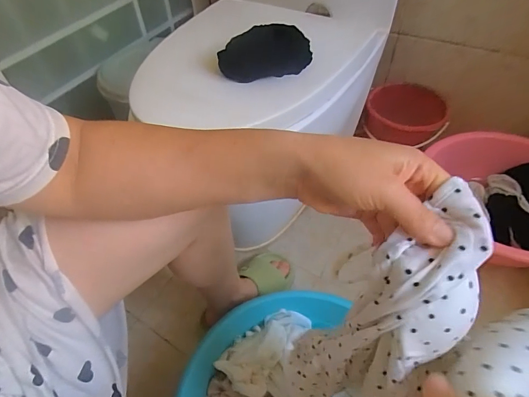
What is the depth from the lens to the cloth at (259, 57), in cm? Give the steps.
Opposite edges: (217, 59), (310, 43)
Actual size across the line of sight ≈ 15.9 cm
Size in pixels = √((310 - 217)² + (59 - 43)²) = 94 px
Focal length ≈ 340 px
Distance = focal length × actual size / size in pixels = 340 × 15.9 / 94 = 57.5 cm
